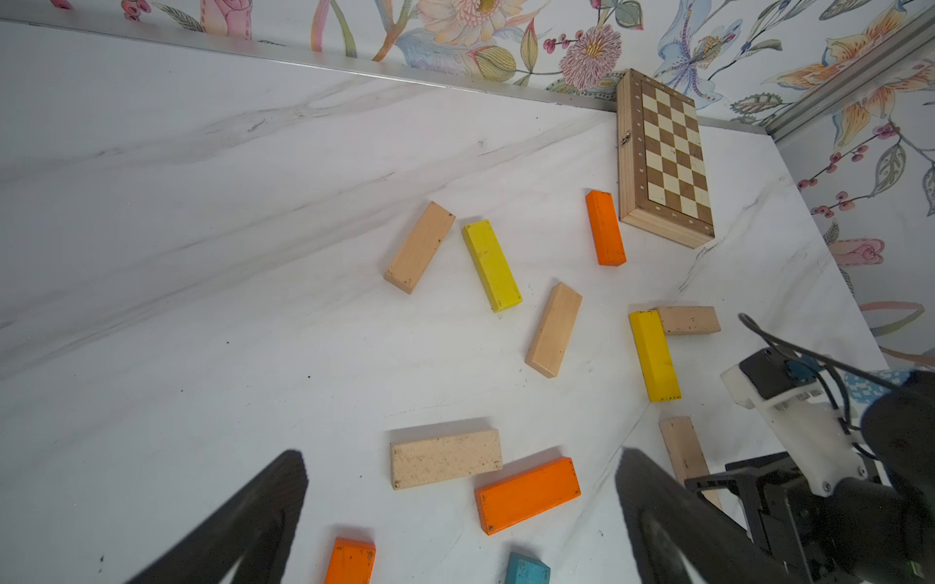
Hey, which is nearer the camera, the yellow block at x=482, y=242 or the broad beige block at x=430, y=461? -> The broad beige block
What length does the broad beige block at x=430, y=461 have? A rough figure will do. Don't use digits. -> Three inches
